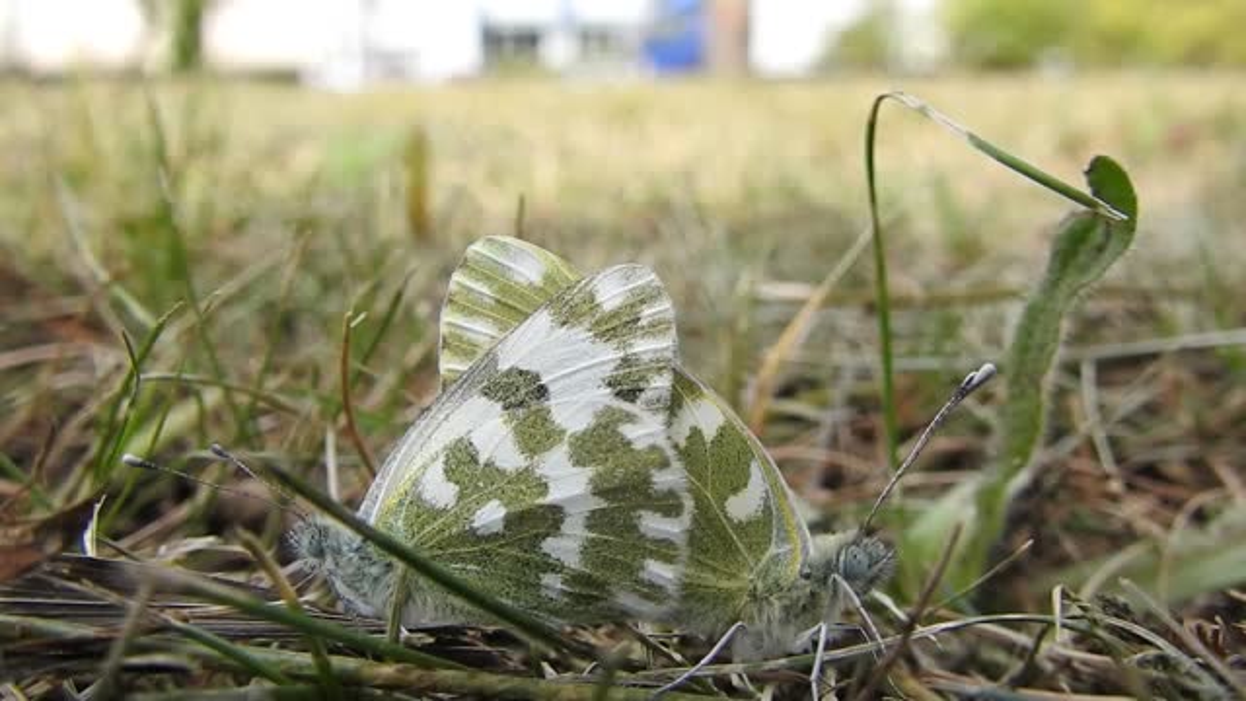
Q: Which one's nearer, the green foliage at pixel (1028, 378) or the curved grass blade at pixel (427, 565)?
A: the curved grass blade
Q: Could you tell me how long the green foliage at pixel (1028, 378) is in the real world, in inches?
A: 1.1 inches
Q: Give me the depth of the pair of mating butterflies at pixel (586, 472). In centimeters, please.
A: 10.5 centimeters
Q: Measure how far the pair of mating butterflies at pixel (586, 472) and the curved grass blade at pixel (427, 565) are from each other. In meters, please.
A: 0.019 meters
